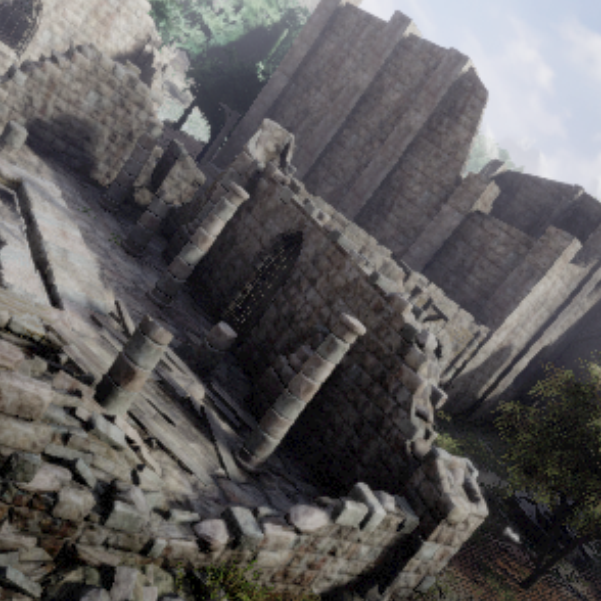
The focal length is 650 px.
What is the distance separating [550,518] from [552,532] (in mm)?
6198

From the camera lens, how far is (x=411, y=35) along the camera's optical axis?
3558 centimetres

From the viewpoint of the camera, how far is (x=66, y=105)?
25832 millimetres

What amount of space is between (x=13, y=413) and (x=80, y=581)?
283cm

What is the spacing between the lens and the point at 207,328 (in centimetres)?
2051

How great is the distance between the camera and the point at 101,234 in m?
22.0

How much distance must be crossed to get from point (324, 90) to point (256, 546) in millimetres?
31389

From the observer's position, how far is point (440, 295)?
26389 mm

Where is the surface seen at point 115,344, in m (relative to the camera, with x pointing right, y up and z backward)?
(-3.78, -1.03, -14.47)

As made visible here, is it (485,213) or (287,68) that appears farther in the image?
(287,68)

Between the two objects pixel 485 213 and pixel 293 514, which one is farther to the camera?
pixel 485 213

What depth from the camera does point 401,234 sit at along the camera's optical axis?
33.0 metres

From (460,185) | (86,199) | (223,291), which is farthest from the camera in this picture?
(460,185)

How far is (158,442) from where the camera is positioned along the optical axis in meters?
12.6

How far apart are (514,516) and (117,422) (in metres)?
18.1

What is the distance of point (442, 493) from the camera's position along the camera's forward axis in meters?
12.6

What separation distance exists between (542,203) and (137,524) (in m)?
35.1

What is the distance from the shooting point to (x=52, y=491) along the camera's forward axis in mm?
8757

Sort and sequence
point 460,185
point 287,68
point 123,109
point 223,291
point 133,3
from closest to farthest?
point 223,291, point 123,109, point 460,185, point 133,3, point 287,68

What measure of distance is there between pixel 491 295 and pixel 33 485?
24155 millimetres

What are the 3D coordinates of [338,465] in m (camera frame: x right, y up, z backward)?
(0.95, -4.01, -15.45)

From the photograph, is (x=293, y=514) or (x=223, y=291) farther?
(x=223, y=291)

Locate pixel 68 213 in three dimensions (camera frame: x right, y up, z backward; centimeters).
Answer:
(-636, 225, -2028)
